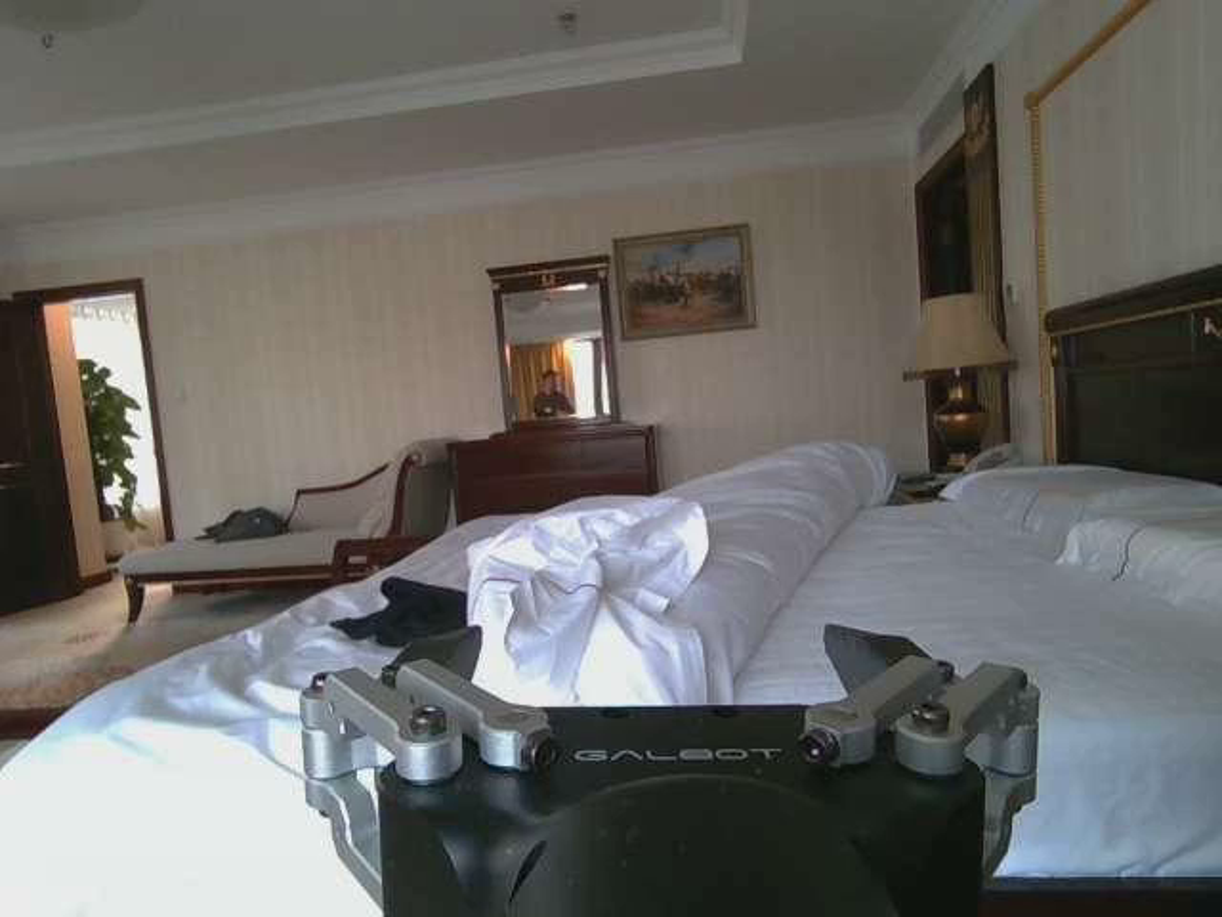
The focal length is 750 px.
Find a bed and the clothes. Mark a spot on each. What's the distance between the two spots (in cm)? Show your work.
Bed: pixel (1070, 648), depth ≈ 107.5 cm
Clothes: pixel (398, 612), depth ≈ 123.6 cm
Difference across the image ≈ 101.2 cm
Depth difference = 123.6 − 107.5 = 16.1 cm
Total distance = √(difference across the image² + depth difference²) = √(101.2² + 16.1²) = 102.5 cm
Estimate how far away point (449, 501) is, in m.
4.492
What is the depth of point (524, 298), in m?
4.499
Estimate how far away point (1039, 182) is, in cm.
270.6
